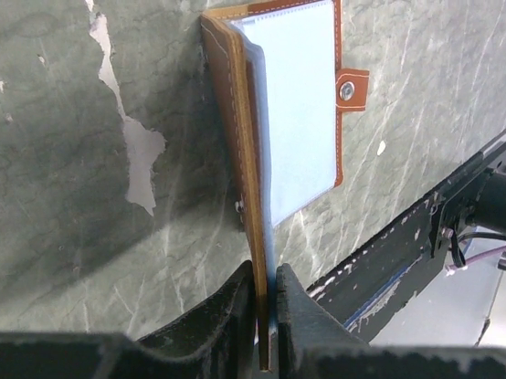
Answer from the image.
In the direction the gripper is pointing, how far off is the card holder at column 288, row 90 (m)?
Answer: 0.073 m
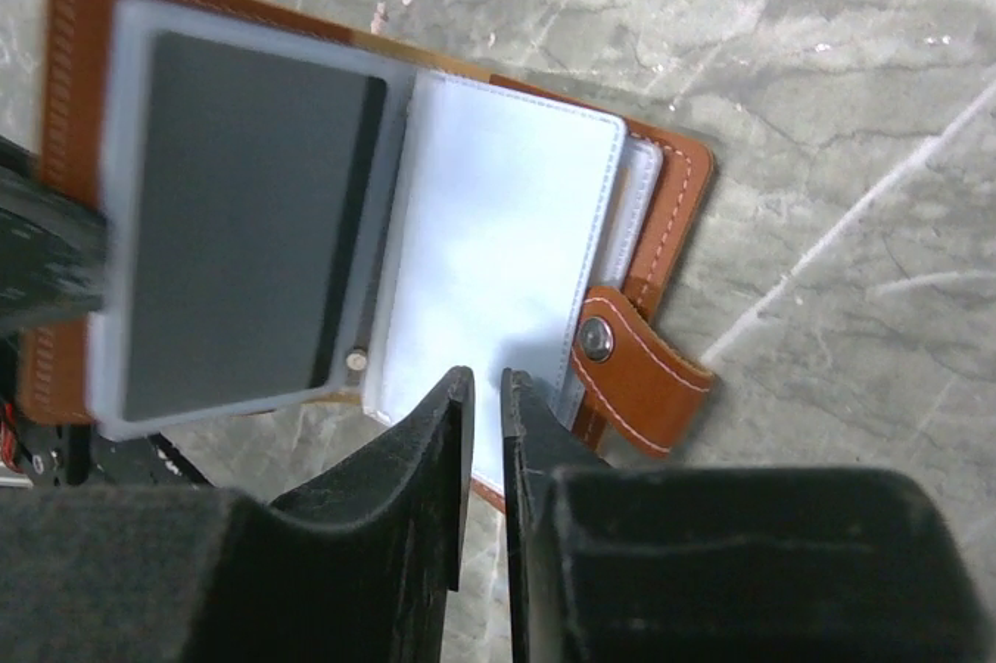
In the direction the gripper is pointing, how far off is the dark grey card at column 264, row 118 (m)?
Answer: 0.034 m
